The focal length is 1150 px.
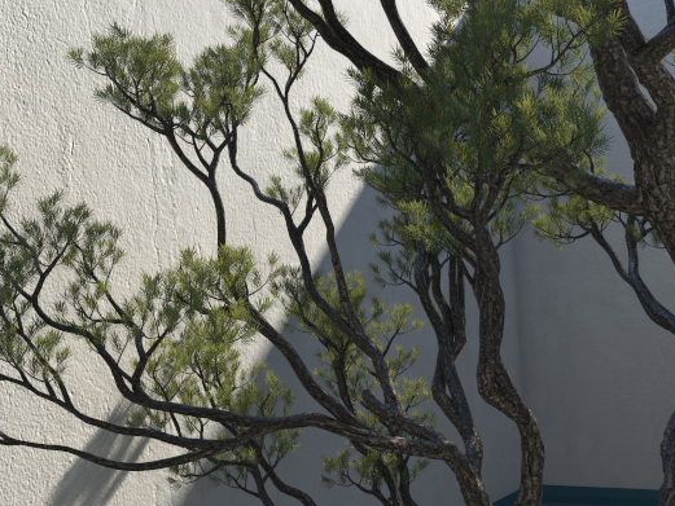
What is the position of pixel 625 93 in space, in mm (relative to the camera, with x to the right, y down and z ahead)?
(644, -357, 2541)

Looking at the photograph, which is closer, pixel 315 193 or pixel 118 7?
pixel 315 193

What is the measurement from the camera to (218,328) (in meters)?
2.35

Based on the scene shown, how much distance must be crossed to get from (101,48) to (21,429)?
1.15 m

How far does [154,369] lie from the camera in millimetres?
3227

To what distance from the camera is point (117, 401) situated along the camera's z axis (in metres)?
3.43

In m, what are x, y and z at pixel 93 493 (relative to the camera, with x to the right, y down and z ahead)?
(-0.70, 0.69, 3.33)

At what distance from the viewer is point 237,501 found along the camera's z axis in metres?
3.89

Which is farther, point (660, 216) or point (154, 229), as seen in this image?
point (154, 229)

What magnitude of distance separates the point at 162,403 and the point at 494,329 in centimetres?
80

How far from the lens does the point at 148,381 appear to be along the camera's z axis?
355cm

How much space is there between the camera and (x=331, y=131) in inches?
178

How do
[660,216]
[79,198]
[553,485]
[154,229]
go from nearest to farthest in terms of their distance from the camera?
1. [660,216]
2. [79,198]
3. [154,229]
4. [553,485]

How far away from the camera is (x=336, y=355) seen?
11.0 feet

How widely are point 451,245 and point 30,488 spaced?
4.67ft

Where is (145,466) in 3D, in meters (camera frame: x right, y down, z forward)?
(-0.44, 0.49, 2.63)

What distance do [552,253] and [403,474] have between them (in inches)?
107

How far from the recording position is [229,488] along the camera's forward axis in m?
3.86

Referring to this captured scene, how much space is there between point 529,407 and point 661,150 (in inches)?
141

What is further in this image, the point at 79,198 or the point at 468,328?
the point at 468,328

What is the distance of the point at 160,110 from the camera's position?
2.74 meters

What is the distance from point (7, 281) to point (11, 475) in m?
0.87

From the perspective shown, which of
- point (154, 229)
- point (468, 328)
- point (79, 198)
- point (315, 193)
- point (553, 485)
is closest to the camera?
point (315, 193)
